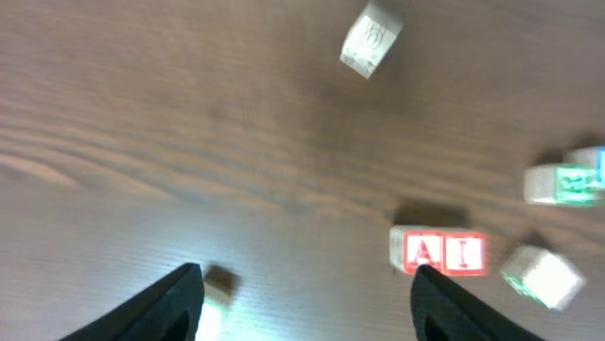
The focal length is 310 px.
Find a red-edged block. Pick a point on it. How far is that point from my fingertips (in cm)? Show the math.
Where the fingertips would meet: pixel (301, 279), depth ≈ 9.5 cm
Red-edged block: pixel (465, 244), depth ≈ 22.5 cm
Ahead = object depth − fingertip depth = 22.5 − 9.5 = 13.0 cm
Right of the fingertips ≈ 11.9 cm
Down from the fingertips ≈ 2.1 cm
Straight-line distance = √(ahead² + right² + down²) = √(13.0² + 11.9² + 2.1²) = 17.7 cm
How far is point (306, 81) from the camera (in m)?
0.255
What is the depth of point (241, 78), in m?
0.251
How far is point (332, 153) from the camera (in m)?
0.253
